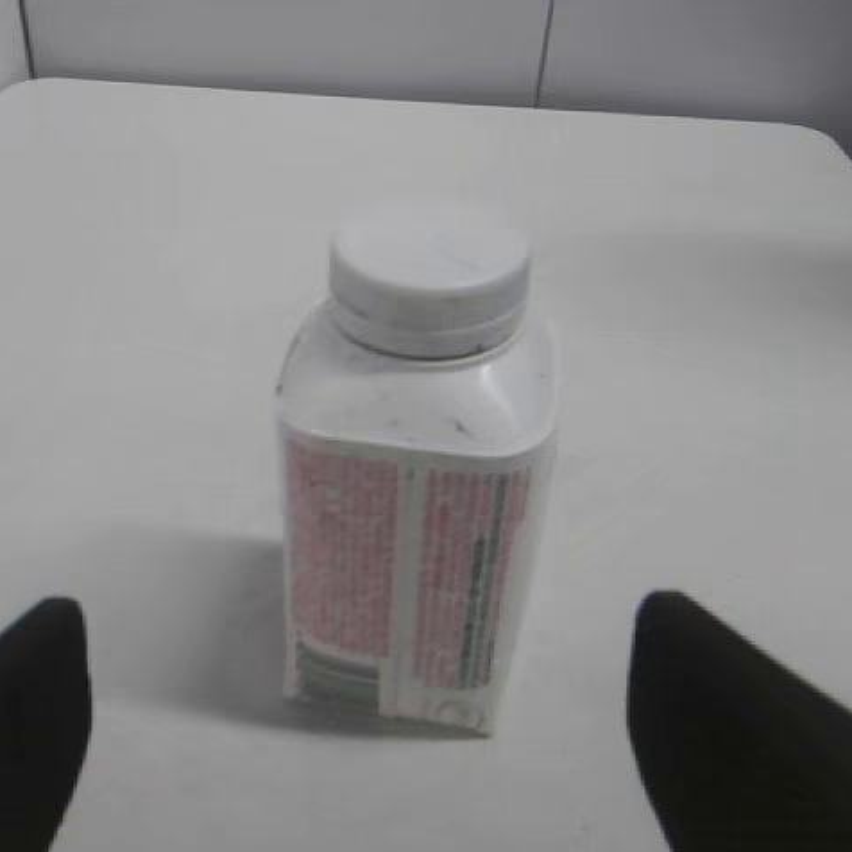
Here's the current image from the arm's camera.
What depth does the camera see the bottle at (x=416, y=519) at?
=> roughly 6.8 inches
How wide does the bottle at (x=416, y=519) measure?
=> roughly 2.1 inches
